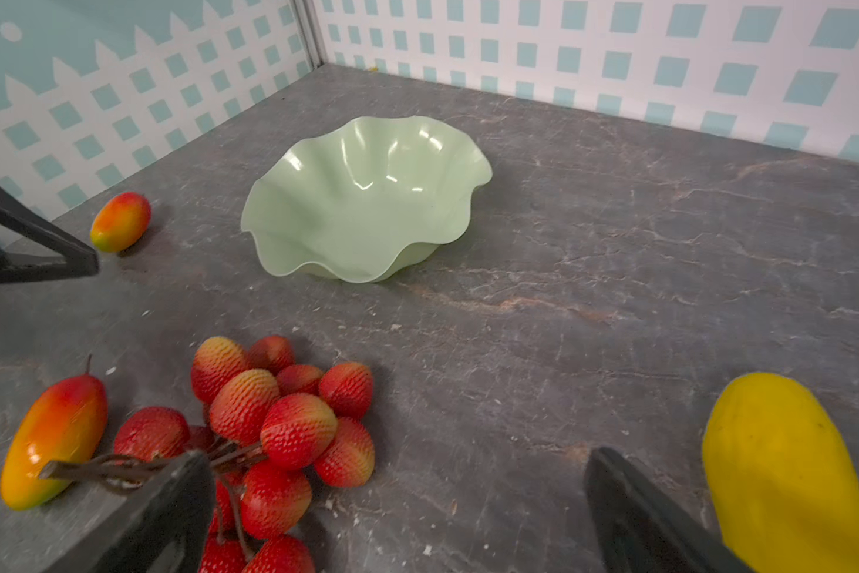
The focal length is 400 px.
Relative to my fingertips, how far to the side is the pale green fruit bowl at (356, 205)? Left: 4.3 centimetres
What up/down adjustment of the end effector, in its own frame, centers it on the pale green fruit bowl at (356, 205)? Down: 6.6 centimetres
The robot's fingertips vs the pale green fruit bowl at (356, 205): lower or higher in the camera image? Lower
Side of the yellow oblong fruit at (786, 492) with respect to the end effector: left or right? Right
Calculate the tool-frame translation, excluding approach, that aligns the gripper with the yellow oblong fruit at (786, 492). Right: 17.1 centimetres, down: 7.8 centimetres
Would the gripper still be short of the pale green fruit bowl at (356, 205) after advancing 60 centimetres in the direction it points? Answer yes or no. No
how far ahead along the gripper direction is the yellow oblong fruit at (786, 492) Approx. 4.6 centimetres
